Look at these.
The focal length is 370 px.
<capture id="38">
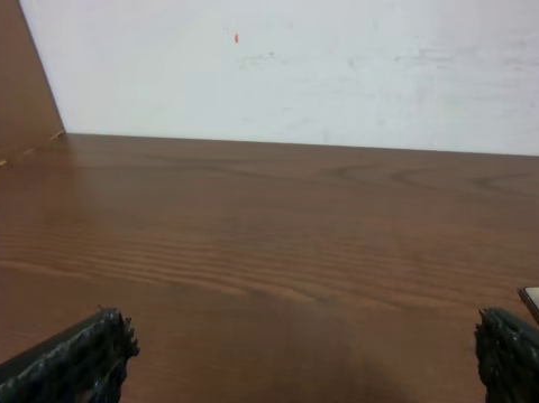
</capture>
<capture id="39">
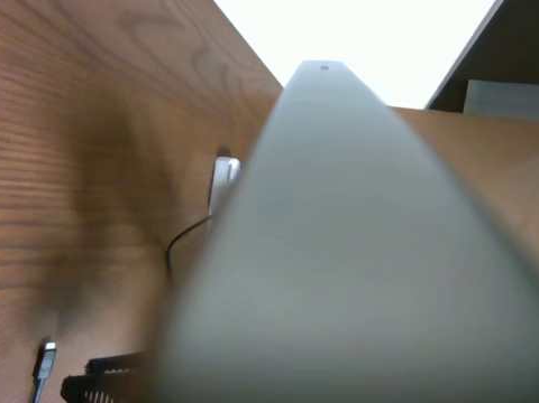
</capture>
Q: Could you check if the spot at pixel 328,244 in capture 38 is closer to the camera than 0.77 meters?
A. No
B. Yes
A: B.
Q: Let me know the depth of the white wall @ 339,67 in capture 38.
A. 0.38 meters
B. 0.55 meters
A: B.
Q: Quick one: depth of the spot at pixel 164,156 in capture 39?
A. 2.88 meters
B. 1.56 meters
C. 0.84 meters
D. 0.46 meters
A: D.
